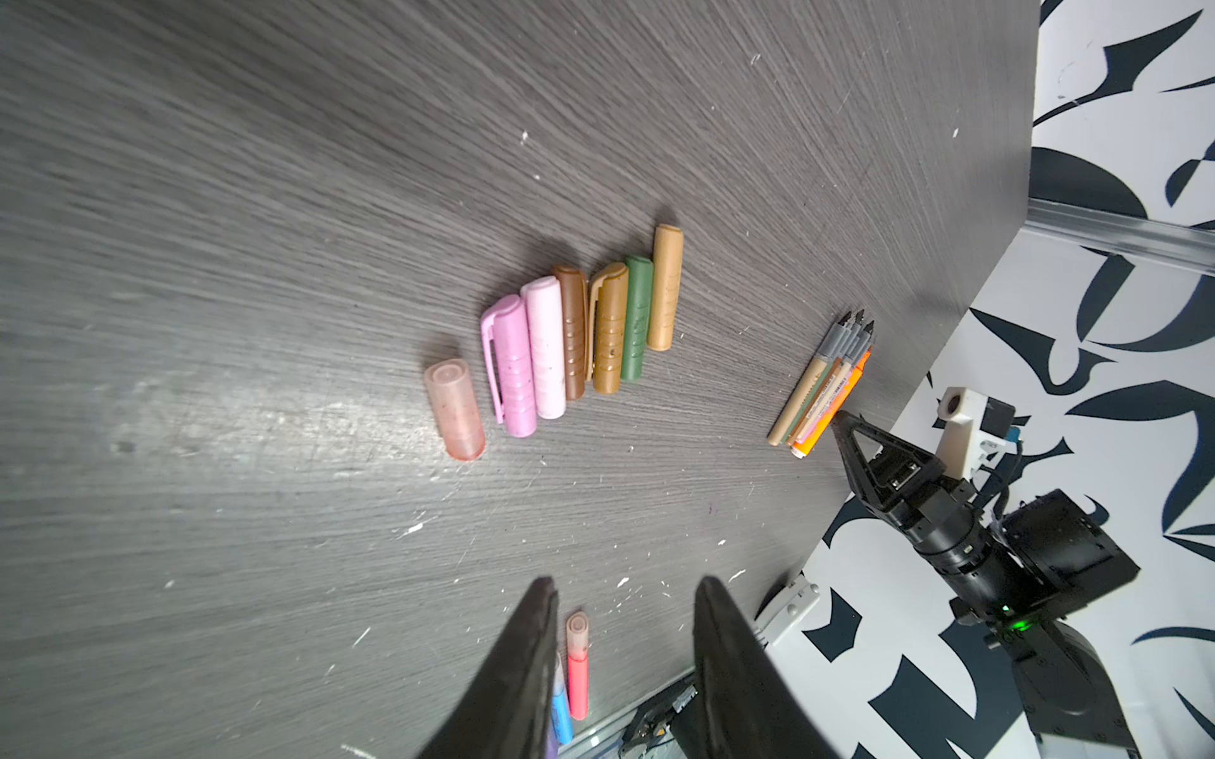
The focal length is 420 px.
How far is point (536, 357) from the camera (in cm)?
16.6
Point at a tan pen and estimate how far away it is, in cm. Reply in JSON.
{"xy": [609, 286], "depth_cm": 17.8}
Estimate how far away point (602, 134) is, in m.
0.157
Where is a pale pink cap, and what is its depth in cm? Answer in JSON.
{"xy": [449, 381], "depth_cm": 15.0}
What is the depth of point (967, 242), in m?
0.488
